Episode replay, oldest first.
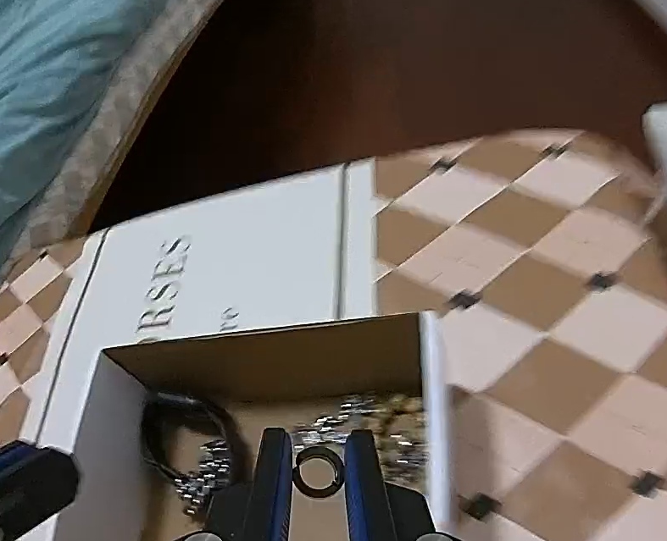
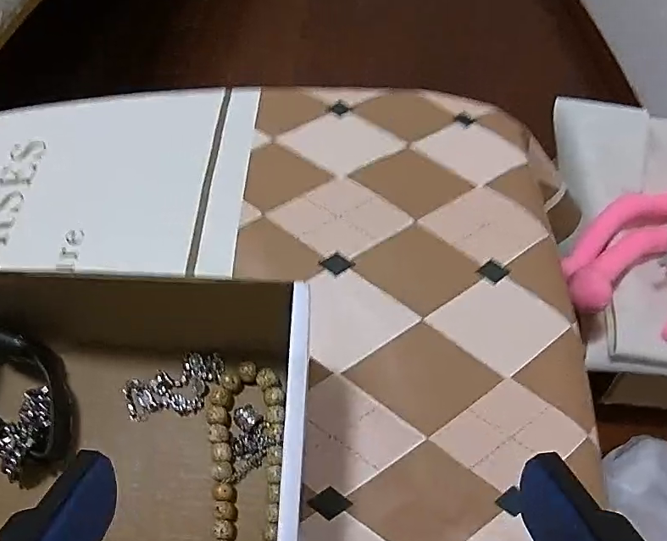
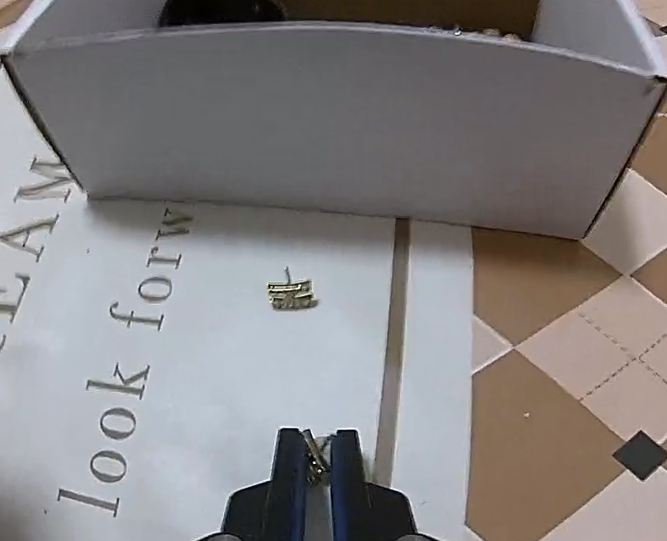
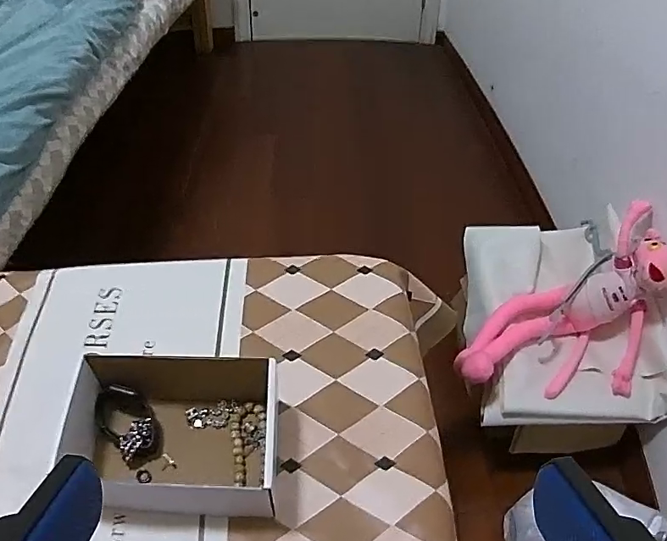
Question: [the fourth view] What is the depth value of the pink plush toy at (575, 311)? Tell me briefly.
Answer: 84 centimetres.

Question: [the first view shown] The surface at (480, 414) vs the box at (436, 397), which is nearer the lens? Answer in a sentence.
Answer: The nearer one is the box at (436, 397).

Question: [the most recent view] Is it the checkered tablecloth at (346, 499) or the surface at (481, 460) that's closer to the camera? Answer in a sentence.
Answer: It looks like the checkered tablecloth at (346, 499) is nearer.

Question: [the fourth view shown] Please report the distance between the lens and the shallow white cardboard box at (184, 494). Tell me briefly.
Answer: Approximately 35 centimetres.

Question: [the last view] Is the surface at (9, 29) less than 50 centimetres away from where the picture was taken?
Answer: No.

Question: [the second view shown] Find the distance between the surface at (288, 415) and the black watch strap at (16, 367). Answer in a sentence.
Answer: I'd say 16 centimetres.

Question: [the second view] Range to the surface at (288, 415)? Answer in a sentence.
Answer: I'd say 16 centimetres.

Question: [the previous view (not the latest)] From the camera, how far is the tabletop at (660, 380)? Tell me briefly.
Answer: Somewhere near 13 centimetres.

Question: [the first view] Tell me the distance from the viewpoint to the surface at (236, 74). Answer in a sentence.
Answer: It's 155 centimetres away.

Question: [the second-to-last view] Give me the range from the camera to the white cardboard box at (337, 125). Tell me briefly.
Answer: 13 centimetres or so.

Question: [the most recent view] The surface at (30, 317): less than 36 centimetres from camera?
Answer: No.

